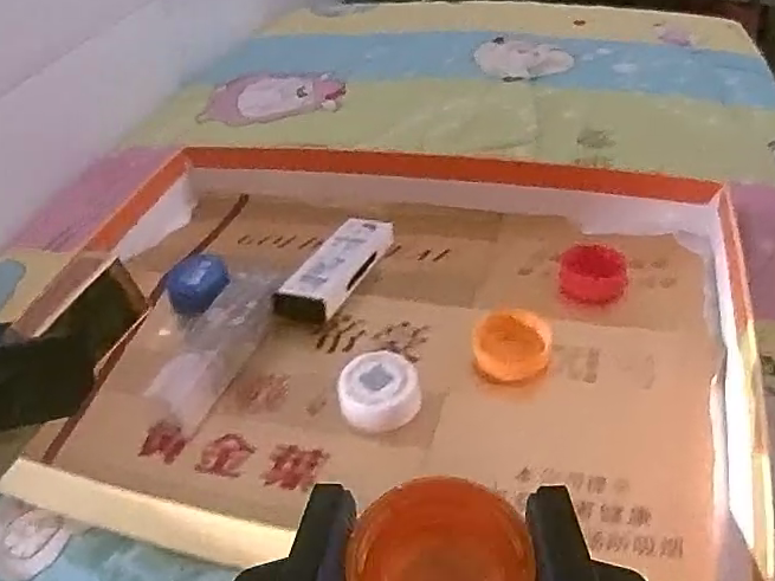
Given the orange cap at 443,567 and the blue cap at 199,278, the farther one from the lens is the blue cap.
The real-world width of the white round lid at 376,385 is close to 0.03 meters.
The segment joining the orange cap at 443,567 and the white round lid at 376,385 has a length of 0.15 meters.
